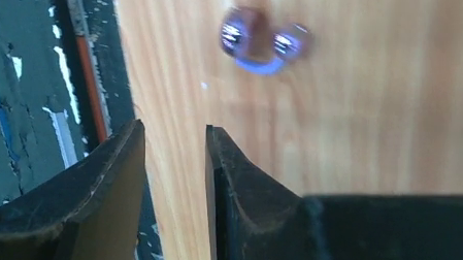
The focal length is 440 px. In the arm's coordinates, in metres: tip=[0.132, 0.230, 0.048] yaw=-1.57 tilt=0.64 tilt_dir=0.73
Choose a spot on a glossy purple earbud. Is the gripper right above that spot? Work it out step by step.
Glossy purple earbud: pixel (247, 33)
Spot straight below the gripper: (221, 87)
Gap right in the picture ≈ 0.013 m
Gap up in the picture ≈ 0.026 m
Picture right, in the arm's axes = (cos(yaw), sin(yaw)) = (cos(-1.57), sin(-1.57)) = (0.001, -1.000)
Picture up, in the arm's axes = (-sin(yaw), cos(yaw)) = (1.000, 0.001)
Move = gap right × picture right + gap up × picture up = 0.013 × (0.001, -1.000) + 0.026 × (1.000, 0.001) = (0.026, -0.013) m
Goal = tip + move = (0.132, 0.230) + (0.026, -0.013) = (0.158, 0.217) m
Length of the move = √(0.026² + (-0.013)²) = 0.029 m
Lined up (within 0.02 m)? 0.029 ≥ 0.02, so no
